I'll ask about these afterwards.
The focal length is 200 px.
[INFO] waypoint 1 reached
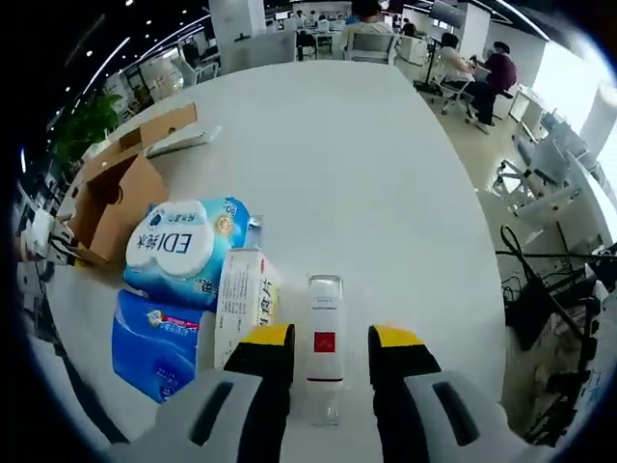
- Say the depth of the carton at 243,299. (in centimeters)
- 11.7 cm.
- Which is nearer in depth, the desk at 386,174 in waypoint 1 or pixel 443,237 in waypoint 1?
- Pixel 443,237 in waypoint 1.
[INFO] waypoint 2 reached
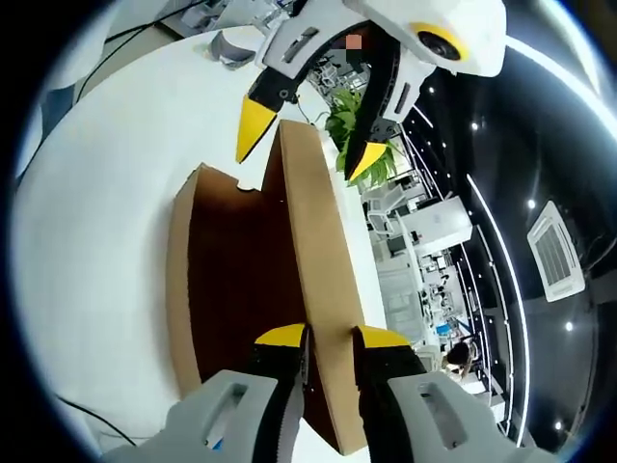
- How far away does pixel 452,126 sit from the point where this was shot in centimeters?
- 335.2 cm.
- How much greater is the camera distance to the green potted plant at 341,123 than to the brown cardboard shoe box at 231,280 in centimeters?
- 28.4 cm.
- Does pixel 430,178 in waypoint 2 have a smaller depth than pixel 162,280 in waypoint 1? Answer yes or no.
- No.
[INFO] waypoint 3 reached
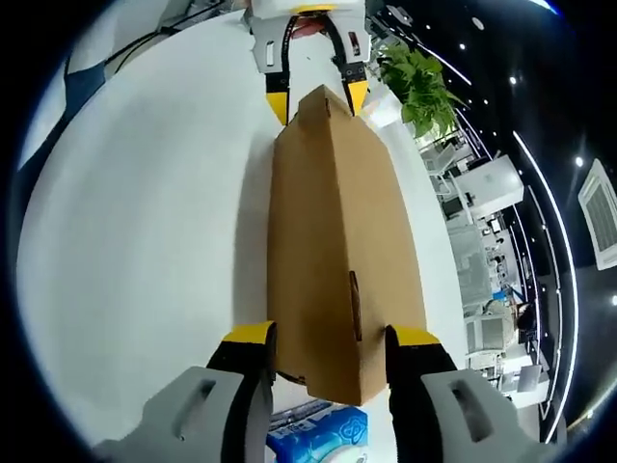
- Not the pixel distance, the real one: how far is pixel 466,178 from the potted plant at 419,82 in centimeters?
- 529.3 cm.
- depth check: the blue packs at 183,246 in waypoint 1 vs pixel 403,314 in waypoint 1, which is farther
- Pixel 403,314 in waypoint 1.
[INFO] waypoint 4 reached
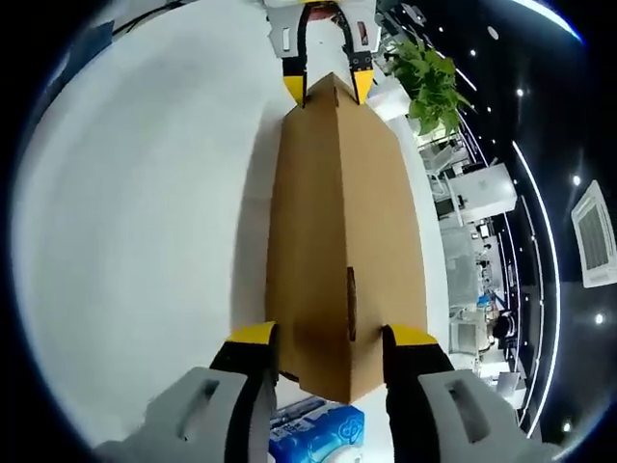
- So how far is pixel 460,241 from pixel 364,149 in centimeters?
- 114.7 cm.
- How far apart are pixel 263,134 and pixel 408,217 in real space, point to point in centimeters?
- 18.8 cm.
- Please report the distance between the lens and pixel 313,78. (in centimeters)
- 34.0 cm.
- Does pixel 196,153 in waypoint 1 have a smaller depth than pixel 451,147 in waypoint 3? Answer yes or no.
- Yes.
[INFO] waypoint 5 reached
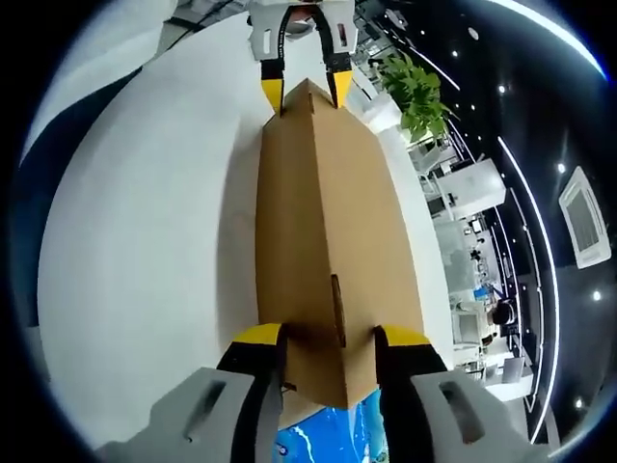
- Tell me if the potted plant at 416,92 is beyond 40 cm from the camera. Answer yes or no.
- Yes.
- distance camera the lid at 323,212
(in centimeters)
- 12.5 cm.
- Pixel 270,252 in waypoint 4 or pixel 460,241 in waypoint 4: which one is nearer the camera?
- Pixel 270,252 in waypoint 4.
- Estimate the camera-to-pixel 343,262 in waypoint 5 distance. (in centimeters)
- 12.2 cm.
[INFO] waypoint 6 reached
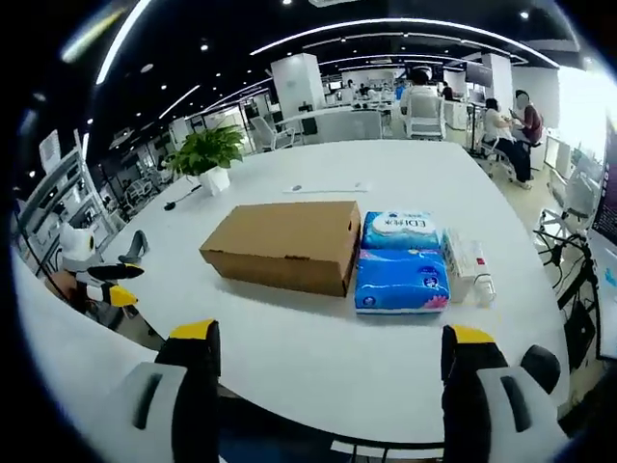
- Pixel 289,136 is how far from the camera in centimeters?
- 287.0 cm.
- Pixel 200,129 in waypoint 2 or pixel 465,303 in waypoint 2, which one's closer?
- Pixel 200,129 in waypoint 2.
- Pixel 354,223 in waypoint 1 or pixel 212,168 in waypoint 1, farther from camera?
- Pixel 212,168 in waypoint 1.
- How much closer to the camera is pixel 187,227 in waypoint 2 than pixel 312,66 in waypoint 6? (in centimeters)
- 392.8 cm.
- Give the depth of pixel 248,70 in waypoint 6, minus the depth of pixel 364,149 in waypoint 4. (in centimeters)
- 406.6 cm.
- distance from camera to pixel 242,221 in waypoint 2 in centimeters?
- 31.2 cm.
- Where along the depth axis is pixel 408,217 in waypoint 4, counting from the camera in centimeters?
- 20.2 cm.
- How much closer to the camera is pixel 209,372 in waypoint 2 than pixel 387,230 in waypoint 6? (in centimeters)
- 13.4 cm.
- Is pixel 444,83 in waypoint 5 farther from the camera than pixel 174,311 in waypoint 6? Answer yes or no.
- Yes.
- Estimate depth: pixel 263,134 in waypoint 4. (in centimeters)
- 21.1 cm.
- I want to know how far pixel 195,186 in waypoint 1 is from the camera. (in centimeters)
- 26.3 cm.
